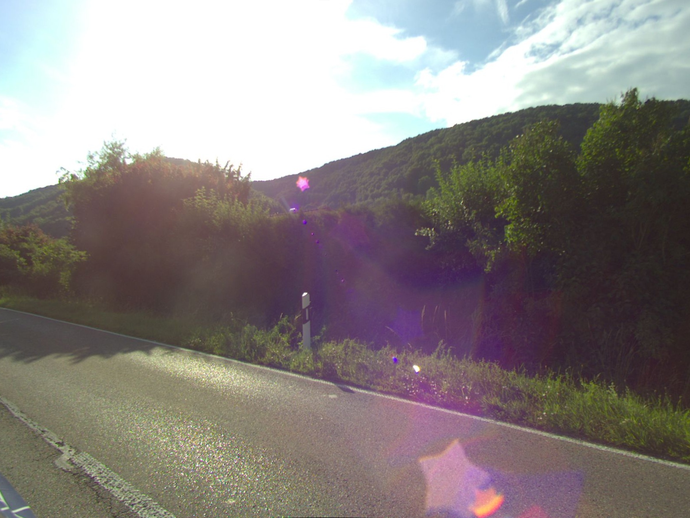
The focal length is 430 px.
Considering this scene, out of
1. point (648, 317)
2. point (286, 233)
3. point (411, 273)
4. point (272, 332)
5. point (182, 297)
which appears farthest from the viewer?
point (182, 297)

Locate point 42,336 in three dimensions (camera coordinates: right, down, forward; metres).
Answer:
(-6.67, 1.66, 9.21)

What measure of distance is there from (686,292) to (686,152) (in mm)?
1943

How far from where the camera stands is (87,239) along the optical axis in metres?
17.7

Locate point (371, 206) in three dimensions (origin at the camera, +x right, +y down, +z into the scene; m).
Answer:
(0.70, -1.35, 11.49)

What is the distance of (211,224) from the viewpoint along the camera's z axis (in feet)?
49.2

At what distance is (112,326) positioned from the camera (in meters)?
10.3

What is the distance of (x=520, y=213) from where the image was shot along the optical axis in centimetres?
701

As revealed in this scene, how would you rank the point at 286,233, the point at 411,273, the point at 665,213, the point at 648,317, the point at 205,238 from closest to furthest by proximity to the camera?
the point at 648,317 < the point at 665,213 < the point at 411,273 < the point at 286,233 < the point at 205,238

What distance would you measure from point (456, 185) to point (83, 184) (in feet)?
70.0

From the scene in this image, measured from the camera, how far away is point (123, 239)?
1875cm

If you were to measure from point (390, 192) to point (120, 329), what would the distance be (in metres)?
7.25

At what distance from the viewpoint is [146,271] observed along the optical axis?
17.6m

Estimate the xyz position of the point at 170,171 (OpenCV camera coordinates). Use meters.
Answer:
(-8.48, -4.16, 20.61)

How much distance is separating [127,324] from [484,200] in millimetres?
8874

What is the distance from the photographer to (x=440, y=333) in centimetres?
987

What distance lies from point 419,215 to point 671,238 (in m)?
5.29

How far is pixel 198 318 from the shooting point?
13653mm

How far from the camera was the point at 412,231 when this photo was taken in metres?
10.2

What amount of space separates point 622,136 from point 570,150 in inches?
32.6

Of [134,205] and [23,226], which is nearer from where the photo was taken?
[134,205]

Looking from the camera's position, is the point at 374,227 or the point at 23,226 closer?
the point at 374,227

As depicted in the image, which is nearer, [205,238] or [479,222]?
[479,222]
